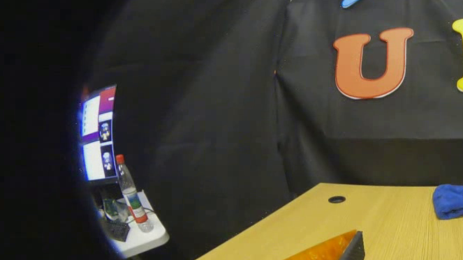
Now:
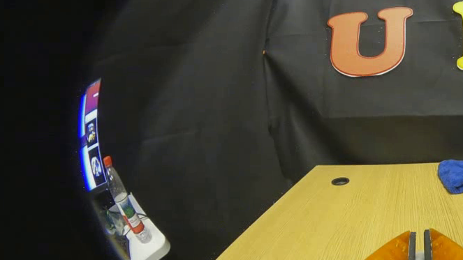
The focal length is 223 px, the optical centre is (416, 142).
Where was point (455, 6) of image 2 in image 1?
[455, 24]
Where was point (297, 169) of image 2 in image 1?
[303, 186]
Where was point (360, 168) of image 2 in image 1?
[359, 188]
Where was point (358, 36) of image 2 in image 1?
[361, 58]
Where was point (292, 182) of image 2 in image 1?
[294, 197]
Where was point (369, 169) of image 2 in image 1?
[367, 190]
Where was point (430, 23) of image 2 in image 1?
[430, 43]
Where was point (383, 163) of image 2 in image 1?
[384, 184]
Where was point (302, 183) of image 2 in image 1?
[300, 199]
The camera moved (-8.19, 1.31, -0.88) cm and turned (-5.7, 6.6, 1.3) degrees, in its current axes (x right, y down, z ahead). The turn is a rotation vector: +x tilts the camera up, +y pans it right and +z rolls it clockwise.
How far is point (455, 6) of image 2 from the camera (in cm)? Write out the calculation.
Match in image 1: (455, 24)
Lens distortion: too large to triangulate
Estimated depth ≈ 60.5 cm
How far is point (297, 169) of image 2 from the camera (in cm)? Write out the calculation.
Match in image 1: (303, 186)
Lens distortion: too large to triangulate
Estimated depth ≈ 78.8 cm
